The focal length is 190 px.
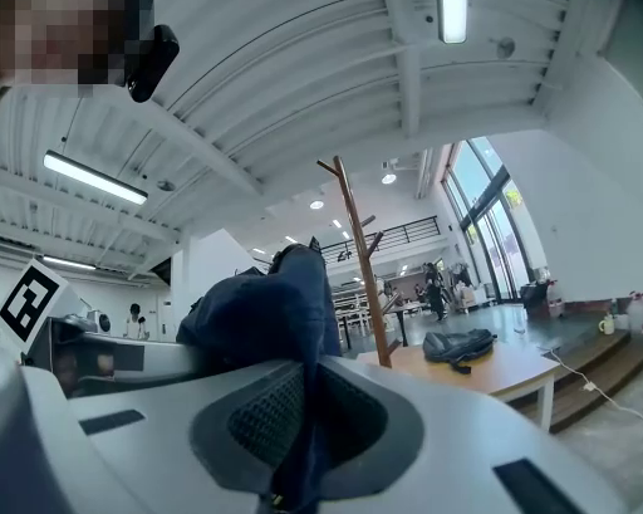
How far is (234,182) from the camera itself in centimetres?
203.0

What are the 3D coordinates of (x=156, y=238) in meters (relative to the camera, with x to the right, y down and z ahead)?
(-2.806, -0.357, 2.583)

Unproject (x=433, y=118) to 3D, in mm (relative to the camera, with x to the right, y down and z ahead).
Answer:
(1236, -1516, 1668)

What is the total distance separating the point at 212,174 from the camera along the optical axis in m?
1.991

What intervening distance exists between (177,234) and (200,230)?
2.373 feet

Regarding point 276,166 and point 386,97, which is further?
point 276,166

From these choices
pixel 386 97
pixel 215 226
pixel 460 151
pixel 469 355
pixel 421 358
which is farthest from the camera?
pixel 460 151

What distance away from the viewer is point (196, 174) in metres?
1.908

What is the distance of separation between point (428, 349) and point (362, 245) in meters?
0.954

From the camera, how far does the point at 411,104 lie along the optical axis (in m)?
1.378

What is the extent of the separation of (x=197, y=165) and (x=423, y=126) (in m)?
2.522

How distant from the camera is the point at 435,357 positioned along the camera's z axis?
944 mm

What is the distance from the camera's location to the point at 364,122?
68.33 inches

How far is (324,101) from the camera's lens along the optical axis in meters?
1.444

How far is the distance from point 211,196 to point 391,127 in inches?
95.65

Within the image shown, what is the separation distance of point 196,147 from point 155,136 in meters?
0.469

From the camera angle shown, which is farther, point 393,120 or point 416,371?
point 393,120

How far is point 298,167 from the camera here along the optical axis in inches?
85.28

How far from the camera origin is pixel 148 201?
2.043 meters

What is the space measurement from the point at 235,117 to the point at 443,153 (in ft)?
17.780

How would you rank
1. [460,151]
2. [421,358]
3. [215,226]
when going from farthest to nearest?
[460,151] → [215,226] → [421,358]

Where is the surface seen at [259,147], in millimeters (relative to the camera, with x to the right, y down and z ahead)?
(-652, -1180, 1825)

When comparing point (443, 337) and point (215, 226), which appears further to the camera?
point (215, 226)
